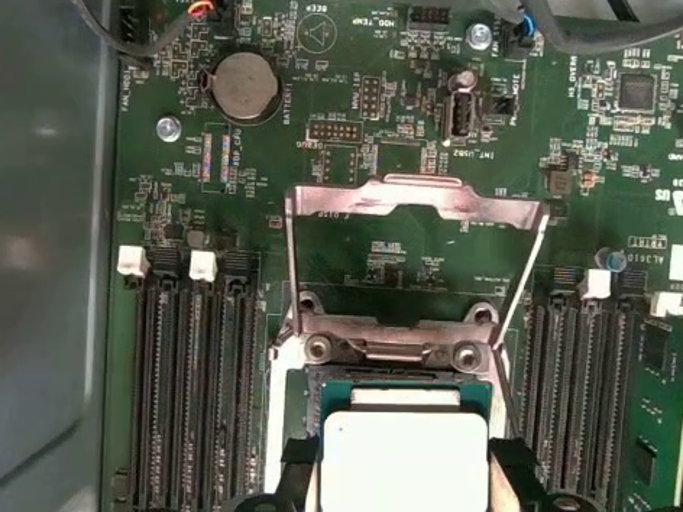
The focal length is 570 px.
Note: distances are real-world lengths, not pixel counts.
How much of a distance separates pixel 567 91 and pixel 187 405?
16.0 cm

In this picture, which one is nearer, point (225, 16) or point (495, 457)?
point (495, 457)

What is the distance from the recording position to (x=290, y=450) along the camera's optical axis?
0.138 metres

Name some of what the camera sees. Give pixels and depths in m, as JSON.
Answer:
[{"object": "cpu", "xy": [402, 483], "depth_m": 0.145}, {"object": "board", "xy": [388, 104], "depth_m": 0.181}]

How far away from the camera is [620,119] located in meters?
0.179

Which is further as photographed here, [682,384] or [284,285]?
[284,285]

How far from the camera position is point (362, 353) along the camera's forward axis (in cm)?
18.0

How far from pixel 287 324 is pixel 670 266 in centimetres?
12.7

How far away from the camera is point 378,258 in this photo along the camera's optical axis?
0.185m

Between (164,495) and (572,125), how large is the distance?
18.0 centimetres

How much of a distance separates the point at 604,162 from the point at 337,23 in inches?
3.81

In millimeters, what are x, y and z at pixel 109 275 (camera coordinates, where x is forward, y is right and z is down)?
(188, -75, 6)

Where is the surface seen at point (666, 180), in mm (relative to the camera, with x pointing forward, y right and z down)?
(180, 106, -25)

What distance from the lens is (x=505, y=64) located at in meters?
0.179

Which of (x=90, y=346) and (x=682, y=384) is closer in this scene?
(x=682, y=384)

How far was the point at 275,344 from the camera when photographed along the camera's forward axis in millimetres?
186

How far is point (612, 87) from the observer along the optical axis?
17.9cm

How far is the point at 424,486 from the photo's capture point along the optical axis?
0.145m
